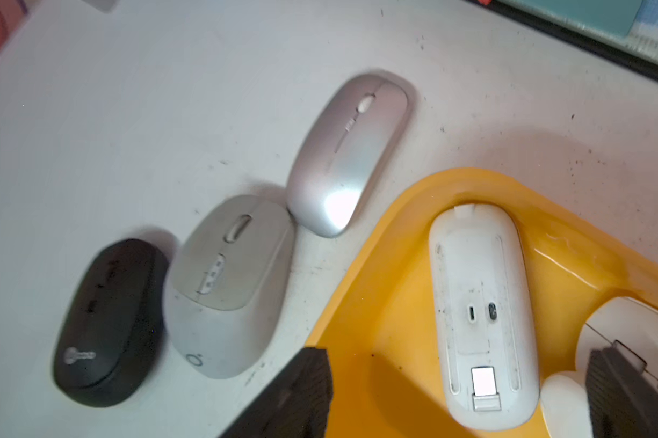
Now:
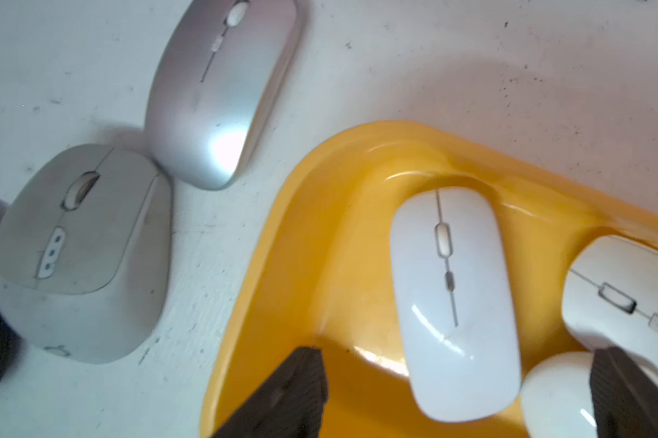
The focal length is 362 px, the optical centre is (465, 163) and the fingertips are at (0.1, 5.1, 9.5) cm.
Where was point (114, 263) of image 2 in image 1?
[251, 288]
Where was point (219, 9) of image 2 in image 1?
[353, 100]
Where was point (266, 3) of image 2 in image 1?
[386, 97]
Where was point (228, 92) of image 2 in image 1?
[351, 161]
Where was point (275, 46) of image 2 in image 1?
[388, 130]
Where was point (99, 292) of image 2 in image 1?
[237, 311]
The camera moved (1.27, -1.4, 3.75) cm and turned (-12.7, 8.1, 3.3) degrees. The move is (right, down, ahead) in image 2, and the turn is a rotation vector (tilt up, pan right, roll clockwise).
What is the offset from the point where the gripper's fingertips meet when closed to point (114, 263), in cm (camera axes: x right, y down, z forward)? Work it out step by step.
Same point in image 1: (251, 288)
Lens distortion: small
Corrected for the turn = (251, 288) rotated by (12.7, -8.1, -3.3) degrees = (196, 225)
Shift in x = 196 - 114 = 82 px
Pixels from centre = 196 - 465 = -269 px
Depth = (focal length * move right - pixels from centre * move ahead) / shift = (362 * 1.27 - (-269) * 3.75) / 82 = (459.74 - (-1008.75)) / 82 = 1468.49 / 82 = 17.9 cm
Right of the camera: about -17.4 cm
Down from the camera: about 4.6 cm
Offset = (right, down, depth) - fingertips = (-17.4, 4.6, 17.9) - (0.1, 5.1, 9.5) = (-17.5, -0.5, 8.4) cm
Would the fingertips close on that exact spot? no
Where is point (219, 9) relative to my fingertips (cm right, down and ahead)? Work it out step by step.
Same point in image 1: (353, 100)
Lens distortion: small
Corrected for the turn = (353, 100) rotated by (12.7, -8.1, -3.3) degrees = (277, 15)
Shift in x = 277 - 219 = 58 px
Pixels from centre = 277 - 465 = -188 px
Depth = (focal length * move right - pixels from centre * move ahead) / shift = (362 * 1.27 - (-188) * 3.75) / 58 = (459.74 - (-705)) / 58 = 1164.74 / 58 = 20.1 cm
Right of the camera: about -13.7 cm
Down from the camera: about -7.9 cm
Offset = (right, down, depth) - fingertips = (-13.7, -7.9, 20.1) - (0.1, 5.1, 9.5) = (-13.8, -13.0, 10.6) cm
Would the fingertips close on that exact spot? no
